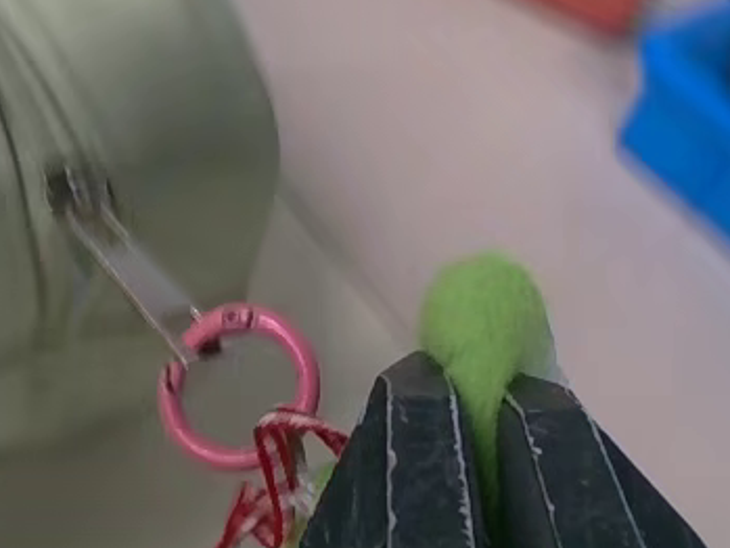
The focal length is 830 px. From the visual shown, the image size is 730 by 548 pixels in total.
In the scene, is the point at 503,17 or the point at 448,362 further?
the point at 503,17

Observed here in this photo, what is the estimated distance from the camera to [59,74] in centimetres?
14.6

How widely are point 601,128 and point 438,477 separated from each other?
37.1 cm

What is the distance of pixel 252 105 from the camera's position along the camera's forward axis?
0.179m

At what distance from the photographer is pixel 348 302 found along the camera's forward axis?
0.297 metres

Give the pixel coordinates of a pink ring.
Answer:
(237, 385)

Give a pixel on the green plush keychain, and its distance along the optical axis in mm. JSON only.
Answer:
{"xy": [486, 327], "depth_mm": 89}

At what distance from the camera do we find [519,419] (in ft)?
0.253

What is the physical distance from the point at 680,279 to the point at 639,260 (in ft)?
0.068

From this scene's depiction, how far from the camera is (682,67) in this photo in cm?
35.5

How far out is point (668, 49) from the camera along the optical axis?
1.199 ft

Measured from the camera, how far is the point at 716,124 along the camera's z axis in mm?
352

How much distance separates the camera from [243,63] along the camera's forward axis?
17.7 centimetres

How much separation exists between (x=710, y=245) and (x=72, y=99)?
313mm

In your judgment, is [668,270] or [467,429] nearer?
[467,429]

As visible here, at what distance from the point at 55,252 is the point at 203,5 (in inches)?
2.27

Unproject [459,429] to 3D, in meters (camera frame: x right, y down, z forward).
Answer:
(0.009, 0.014, 0.075)

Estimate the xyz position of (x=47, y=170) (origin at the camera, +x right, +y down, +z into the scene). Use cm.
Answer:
(-5.6, -1.8, 15.0)

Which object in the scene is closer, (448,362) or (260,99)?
(448,362)
